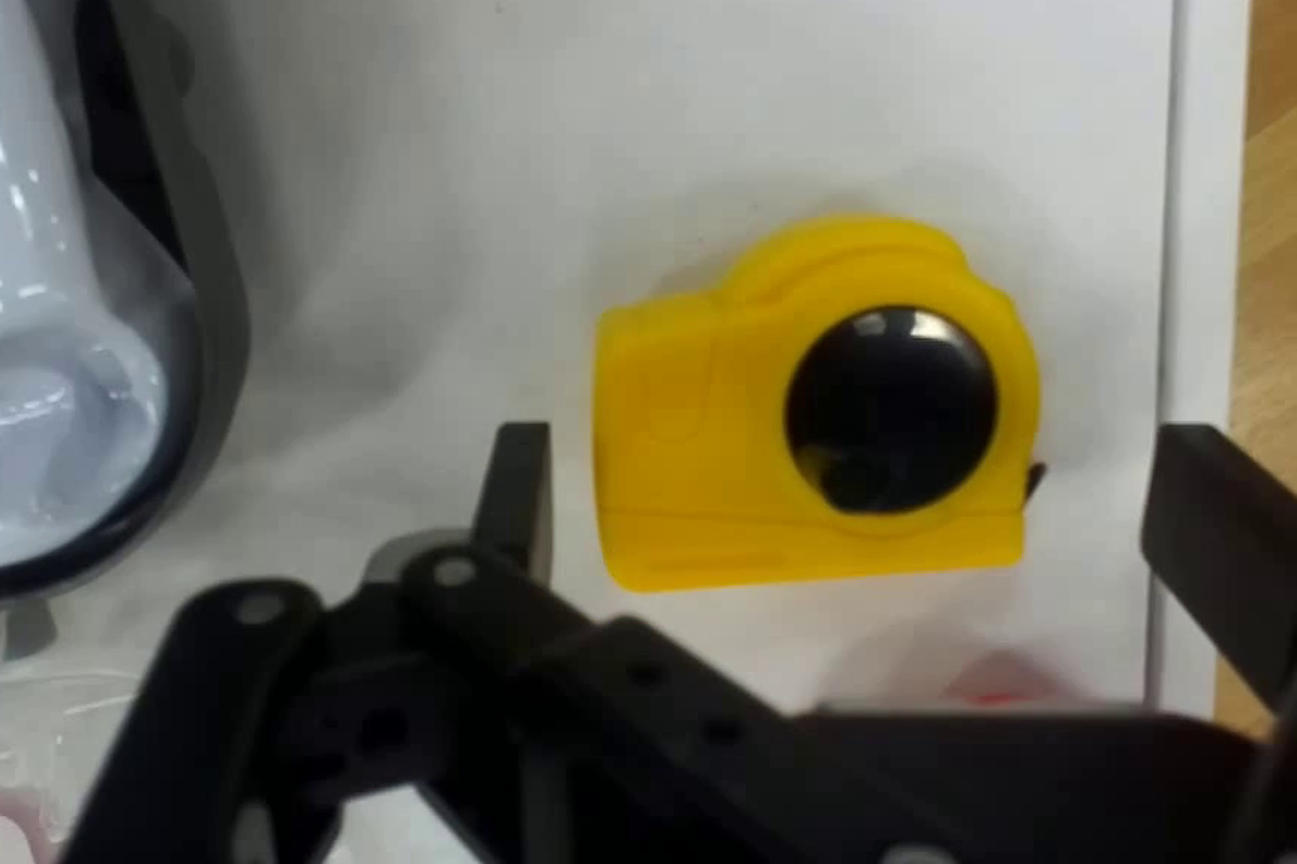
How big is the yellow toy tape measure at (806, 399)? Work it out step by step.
Real size ≈ 6.1 cm
Edges: (593, 415), (1038, 382)
Size in pixels = √((1038 − 593)² + (415 − 382)²) = 446 px
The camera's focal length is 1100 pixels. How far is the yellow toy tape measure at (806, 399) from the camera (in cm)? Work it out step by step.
Distance from the camera = focal length × real size ÷ size in pixels = 1100 × 6.1 ÷ 446 = 15.0 cm
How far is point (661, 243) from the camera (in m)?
0.182
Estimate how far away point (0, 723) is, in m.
0.196
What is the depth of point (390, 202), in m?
0.183
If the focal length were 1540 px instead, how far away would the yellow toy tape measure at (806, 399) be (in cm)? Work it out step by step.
Distance from the camera = focal length × real size ÷ size in pixels = 1540 × 6.1 ÷ 446 = 21.1 cm
